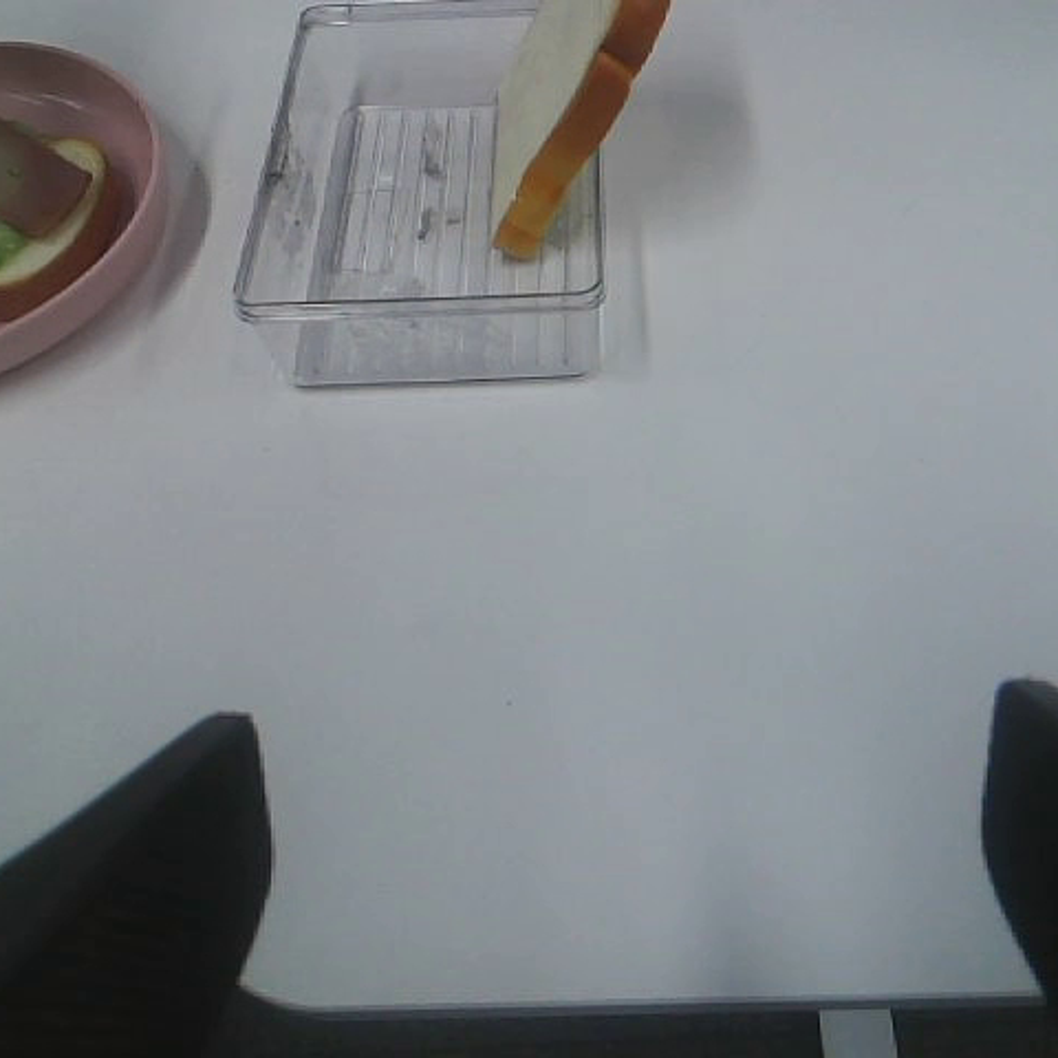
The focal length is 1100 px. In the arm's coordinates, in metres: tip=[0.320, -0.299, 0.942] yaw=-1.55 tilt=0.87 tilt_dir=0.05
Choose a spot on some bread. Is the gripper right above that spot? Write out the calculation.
Bread: at (565, 93)
Where the gripper would land: (612, 974)
Gap right in the picture ≈ -0.014 m
Gap up in the picture ≈ 0.297 m
Picture right, in the arm's axes = (cos(yaw), sin(yaw)) = (cos(-1.55), sin(-1.55)) = (0.021, -1.000)
Picture up, in the arm's axes = (-sin(yaw), cos(yaw)) = (1.000, 0.021)
Move = gap right * picture right + gap up * picture up = -0.014 * (0.021, -1.000) + 0.297 * (1.000, 0.021) = (0.297, 0.020) m
Goal = tip + move = (0.320, -0.299) + (0.297, 0.020) = (0.617, -0.279) m
Length of the move = sqrt(0.297^2 + 0.020^2) = 0.298 m
Lined up (within 0.02 m)? 0.298 >= 0.02, so no
